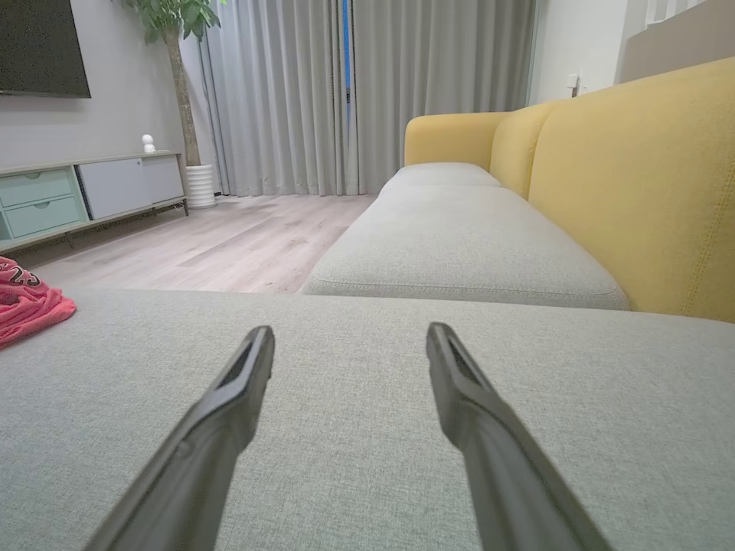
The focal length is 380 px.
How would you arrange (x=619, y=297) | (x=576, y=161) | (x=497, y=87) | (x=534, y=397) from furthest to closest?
(x=497, y=87), (x=576, y=161), (x=619, y=297), (x=534, y=397)

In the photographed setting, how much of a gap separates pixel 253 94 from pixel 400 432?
4.065 meters

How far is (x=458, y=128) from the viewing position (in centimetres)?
265.0

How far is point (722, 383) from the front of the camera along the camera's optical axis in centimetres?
30.9

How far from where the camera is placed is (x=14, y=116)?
6.657 ft

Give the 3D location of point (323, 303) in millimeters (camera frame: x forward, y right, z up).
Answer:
(469, -56, -35)

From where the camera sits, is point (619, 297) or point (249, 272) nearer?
point (619, 297)

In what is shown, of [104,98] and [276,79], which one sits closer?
[104,98]

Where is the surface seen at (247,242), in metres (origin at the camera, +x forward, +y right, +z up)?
(2.216, -0.710, 0.195)

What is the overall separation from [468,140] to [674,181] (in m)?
2.215

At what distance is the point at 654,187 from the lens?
2.093ft

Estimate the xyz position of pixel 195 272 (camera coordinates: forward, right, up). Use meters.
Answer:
(1.718, -0.801, 0.013)

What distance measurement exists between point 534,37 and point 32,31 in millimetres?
3370

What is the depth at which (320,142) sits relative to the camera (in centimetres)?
373.0

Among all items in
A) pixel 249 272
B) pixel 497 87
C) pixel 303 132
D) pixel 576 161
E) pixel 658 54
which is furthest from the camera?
pixel 303 132

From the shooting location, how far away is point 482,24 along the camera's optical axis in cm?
323.4

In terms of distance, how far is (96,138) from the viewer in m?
2.552

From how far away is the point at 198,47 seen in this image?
11.715 ft

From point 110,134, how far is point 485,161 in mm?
2662

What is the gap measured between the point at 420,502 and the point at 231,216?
118.29 inches

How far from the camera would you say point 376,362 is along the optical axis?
0.328 m

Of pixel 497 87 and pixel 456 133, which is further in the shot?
pixel 497 87

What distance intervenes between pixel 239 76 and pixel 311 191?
4.130 feet
